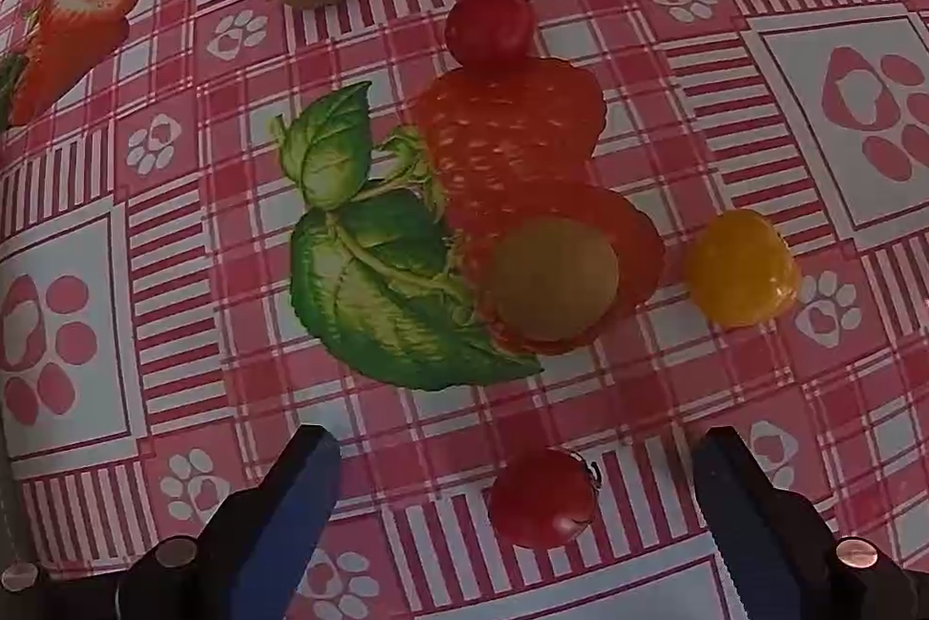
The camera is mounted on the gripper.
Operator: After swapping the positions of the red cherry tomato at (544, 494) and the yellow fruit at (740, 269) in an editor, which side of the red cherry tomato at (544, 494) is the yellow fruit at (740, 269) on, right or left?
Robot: left
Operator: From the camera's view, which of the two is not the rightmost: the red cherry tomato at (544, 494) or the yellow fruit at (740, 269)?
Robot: the red cherry tomato
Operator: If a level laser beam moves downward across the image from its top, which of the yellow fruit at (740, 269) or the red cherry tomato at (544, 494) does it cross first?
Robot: the yellow fruit
